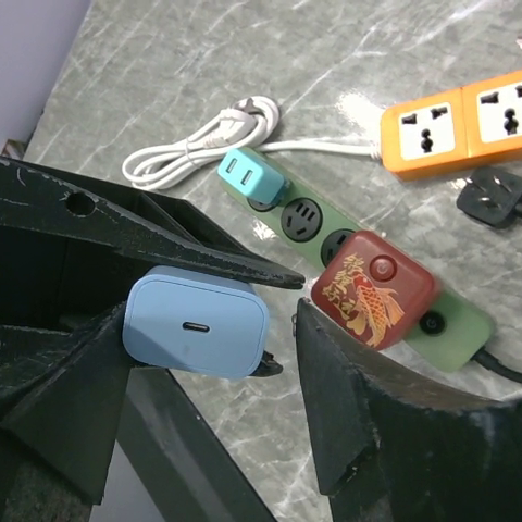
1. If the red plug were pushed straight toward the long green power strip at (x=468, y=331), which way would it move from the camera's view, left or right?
Right.
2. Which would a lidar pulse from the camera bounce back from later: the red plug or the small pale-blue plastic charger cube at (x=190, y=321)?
The red plug.
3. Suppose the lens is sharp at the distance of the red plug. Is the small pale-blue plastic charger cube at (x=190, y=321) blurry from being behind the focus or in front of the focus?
In front of the focus.
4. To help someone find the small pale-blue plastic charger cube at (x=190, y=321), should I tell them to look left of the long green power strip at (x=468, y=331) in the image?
Yes.
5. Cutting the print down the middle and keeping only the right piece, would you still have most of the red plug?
Yes.
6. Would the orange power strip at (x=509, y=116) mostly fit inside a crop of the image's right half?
Yes.
